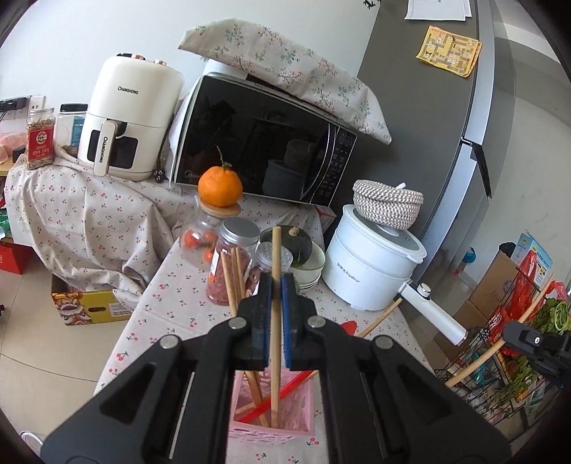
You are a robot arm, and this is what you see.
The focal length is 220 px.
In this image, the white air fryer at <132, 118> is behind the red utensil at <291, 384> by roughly 192 millimeters.
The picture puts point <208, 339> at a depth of 67 millimeters.
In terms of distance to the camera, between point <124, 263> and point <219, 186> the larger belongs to point <124, 263>.
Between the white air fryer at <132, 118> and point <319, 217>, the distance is 649 millimeters.
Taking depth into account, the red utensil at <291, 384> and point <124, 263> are 502 millimeters apart.
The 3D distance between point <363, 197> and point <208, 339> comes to 457 millimeters.
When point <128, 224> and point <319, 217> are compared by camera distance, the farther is point <319, 217>.
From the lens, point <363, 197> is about 456 millimeters away.
